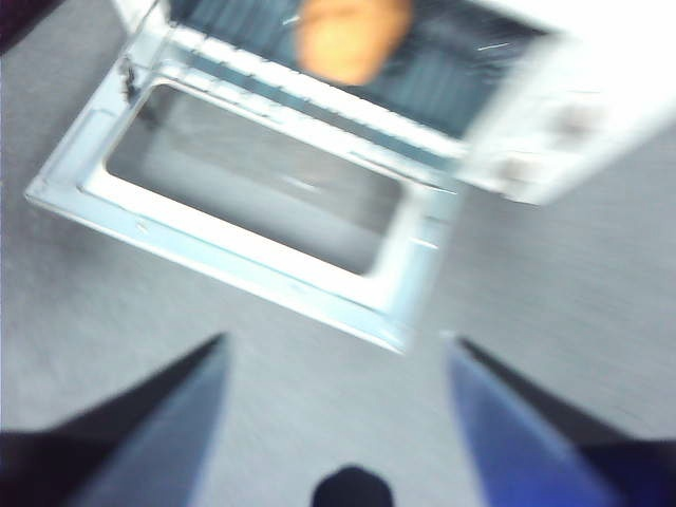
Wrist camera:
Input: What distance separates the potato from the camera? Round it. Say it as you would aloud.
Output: Twenty-nine centimetres
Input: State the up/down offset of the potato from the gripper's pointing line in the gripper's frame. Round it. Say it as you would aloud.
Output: Nine centimetres up
